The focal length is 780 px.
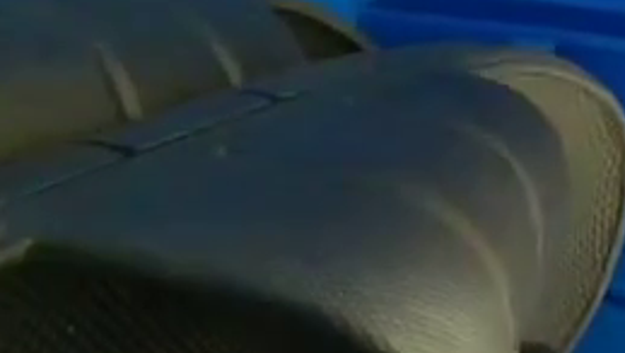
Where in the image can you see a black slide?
[150, 269]

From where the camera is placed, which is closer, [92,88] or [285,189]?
[285,189]

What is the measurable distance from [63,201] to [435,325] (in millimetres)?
44

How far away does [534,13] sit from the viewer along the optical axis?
16.3cm

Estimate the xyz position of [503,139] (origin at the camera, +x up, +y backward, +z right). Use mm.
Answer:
(5, -112, 28)

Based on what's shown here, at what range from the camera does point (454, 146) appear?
104 mm

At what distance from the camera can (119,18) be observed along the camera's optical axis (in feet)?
0.447

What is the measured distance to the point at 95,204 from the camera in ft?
0.302

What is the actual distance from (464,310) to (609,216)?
80 millimetres

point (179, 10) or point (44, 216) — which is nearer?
point (44, 216)

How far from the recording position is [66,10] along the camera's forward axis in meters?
0.133

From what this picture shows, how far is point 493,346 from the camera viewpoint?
0.081m

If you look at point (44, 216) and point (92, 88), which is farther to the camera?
point (92, 88)

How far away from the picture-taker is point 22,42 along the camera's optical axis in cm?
12.4

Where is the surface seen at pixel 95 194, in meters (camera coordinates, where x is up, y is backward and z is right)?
(-0.002, -0.094, -0.024)

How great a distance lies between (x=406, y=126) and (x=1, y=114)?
5.5 cm

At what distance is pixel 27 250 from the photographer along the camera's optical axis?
87mm
